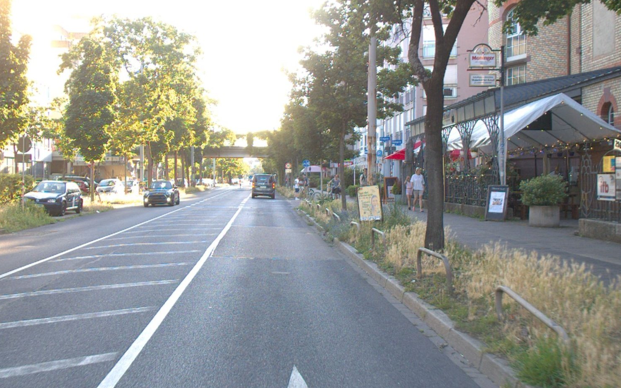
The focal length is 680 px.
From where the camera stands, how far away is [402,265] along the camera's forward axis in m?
10.9

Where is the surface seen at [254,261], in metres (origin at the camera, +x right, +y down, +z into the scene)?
(-1.07, 1.24, 12.98)

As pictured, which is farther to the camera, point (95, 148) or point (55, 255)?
point (95, 148)

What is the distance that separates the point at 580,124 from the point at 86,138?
980 inches

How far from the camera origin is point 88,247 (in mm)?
14961

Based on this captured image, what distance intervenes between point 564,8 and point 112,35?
42587 mm

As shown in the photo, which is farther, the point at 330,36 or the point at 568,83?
the point at 330,36

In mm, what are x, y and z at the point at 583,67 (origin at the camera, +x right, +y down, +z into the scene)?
(9204, -4061, 23122)

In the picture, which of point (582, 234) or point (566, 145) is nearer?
point (582, 234)

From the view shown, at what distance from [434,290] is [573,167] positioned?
20.0 metres

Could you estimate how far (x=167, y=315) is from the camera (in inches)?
302

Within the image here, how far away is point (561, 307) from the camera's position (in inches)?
270

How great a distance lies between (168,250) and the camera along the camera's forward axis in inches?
574

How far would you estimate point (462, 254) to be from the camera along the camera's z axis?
450 inches

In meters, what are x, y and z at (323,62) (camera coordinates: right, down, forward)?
(0.45, -4.37, 23.50)

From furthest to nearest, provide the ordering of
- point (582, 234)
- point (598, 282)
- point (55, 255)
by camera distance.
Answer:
point (582, 234) > point (55, 255) > point (598, 282)

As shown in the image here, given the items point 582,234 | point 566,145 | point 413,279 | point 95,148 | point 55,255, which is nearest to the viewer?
point 413,279

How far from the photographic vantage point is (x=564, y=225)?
17.3 m

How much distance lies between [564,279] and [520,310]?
0.60 m

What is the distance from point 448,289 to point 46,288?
17.7 ft

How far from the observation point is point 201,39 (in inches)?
2043

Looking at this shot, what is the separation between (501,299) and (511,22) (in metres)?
6.66

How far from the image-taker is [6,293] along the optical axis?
8870 millimetres
